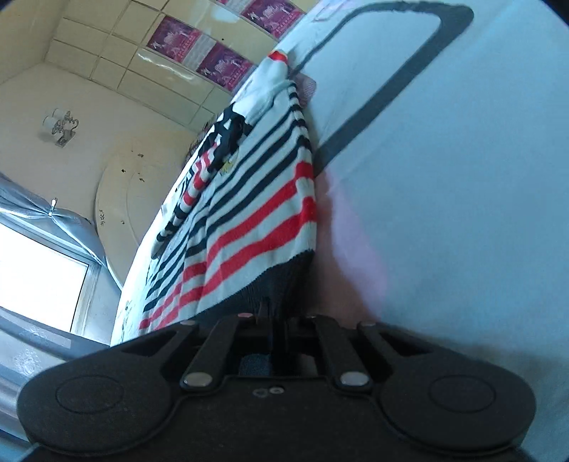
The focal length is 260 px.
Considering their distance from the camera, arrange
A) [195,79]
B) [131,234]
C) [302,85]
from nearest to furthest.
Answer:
[302,85] < [131,234] < [195,79]

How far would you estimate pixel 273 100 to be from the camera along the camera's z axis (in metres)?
0.307

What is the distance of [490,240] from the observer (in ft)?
0.258

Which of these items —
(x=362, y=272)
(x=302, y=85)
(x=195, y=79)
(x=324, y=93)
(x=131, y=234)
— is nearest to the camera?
(x=362, y=272)

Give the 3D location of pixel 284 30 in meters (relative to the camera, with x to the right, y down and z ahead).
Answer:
(0.062, -2.174, 2.045)

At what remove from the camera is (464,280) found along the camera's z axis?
0.084 m

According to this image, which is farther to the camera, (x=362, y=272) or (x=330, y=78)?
(x=330, y=78)

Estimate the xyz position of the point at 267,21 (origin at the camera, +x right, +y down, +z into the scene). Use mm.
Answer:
(-113, -2224, 1954)

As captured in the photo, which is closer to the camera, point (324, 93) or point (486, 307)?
point (486, 307)

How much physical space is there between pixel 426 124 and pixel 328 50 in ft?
0.731

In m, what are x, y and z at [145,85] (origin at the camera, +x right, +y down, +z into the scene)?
(-1.442, -1.726, 2.231)

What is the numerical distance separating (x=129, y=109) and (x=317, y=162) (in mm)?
2932

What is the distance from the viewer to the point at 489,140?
0.086m

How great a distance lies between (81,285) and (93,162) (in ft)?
3.330

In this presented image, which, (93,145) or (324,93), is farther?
(93,145)

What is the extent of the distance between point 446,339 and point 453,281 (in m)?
0.023

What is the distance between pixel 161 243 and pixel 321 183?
435 millimetres

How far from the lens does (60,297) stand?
1060mm

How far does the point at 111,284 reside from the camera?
1.286m

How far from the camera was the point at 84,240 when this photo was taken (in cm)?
119.1

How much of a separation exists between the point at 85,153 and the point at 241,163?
205.2cm

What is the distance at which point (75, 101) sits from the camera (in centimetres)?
172.4

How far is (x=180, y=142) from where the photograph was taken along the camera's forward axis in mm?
2413
